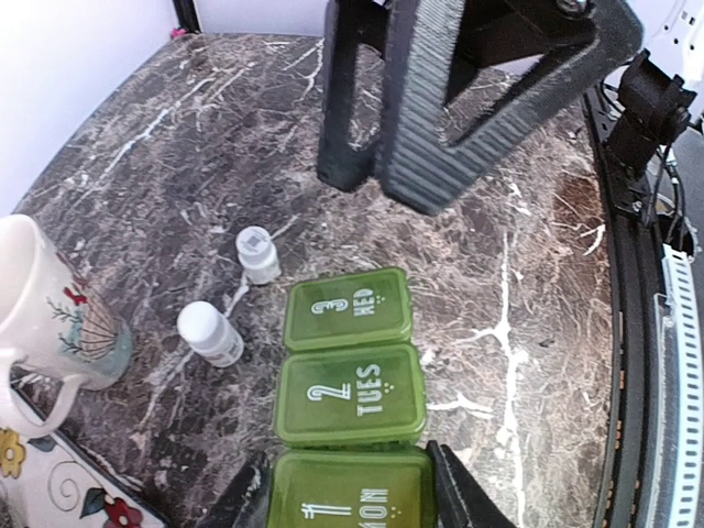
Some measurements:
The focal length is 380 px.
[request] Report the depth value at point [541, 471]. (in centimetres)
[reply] 22.7 centimetres from the camera.
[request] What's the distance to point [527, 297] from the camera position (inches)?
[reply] Somewhere near 11.8 inches.
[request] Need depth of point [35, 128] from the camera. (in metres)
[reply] That's 0.396 metres.
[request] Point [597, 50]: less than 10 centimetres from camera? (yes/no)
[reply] Yes.
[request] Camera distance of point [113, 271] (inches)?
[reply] Estimated at 12.6 inches.
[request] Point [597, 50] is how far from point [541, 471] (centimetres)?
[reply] The distance is about 27.6 centimetres.
